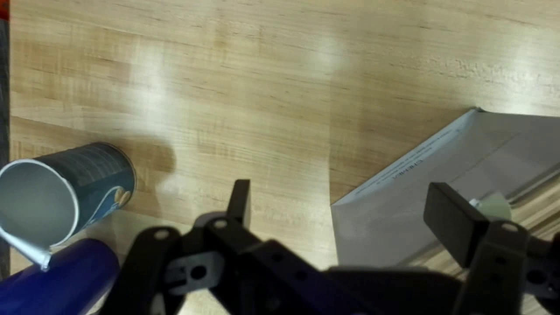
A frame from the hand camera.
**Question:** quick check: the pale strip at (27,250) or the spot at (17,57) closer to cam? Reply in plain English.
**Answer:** Of the pale strip at (27,250) and the spot at (17,57), the shallower in depth is the pale strip at (27,250).

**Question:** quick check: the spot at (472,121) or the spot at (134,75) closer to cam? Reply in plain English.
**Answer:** Of the spot at (472,121) and the spot at (134,75), the shallower in depth is the spot at (472,121).

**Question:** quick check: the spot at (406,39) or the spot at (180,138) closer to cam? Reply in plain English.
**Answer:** Of the spot at (406,39) and the spot at (180,138), the shallower in depth is the spot at (406,39).

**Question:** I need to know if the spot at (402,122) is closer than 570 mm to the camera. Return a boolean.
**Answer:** true

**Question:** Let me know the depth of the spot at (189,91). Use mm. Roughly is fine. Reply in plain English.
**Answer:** The camera sees the spot at (189,91) at a depth of 316 mm.

